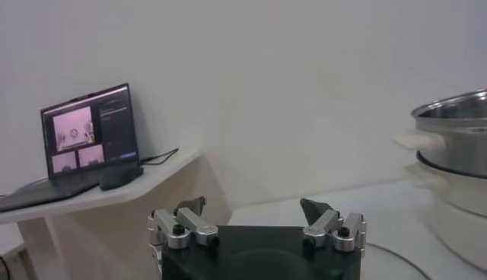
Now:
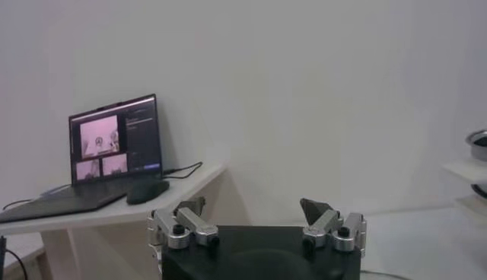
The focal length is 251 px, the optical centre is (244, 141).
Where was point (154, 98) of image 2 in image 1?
[127, 87]
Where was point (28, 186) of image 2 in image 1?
[3, 183]
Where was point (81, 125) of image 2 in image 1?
[54, 117]
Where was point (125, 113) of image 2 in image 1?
[99, 104]
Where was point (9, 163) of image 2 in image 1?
out of view
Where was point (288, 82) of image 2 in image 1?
[257, 67]
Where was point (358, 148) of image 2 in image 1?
[325, 128]
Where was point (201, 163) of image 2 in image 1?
[177, 149]
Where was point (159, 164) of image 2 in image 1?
[135, 153]
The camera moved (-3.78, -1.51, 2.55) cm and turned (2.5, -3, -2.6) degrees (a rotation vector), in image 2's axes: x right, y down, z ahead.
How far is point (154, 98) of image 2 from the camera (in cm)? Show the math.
In image 1: (127, 87)
Lens distortion: small
Without the rotation = (127, 87) rotated by (-2.5, 3, 2.6) degrees = (146, 95)
Parallax in x = 146 - 154 = -8 px, too small to triangulate
Depth: about 75.4 cm
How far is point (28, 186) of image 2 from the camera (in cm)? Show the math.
In image 1: (3, 183)
Lens distortion: small
Without the rotation = (3, 183) rotated by (-2.5, 3, 2.6) degrees = (24, 182)
Parallax in x = 24 - 28 = -4 px, too small to triangulate
Depth: about 94.4 cm
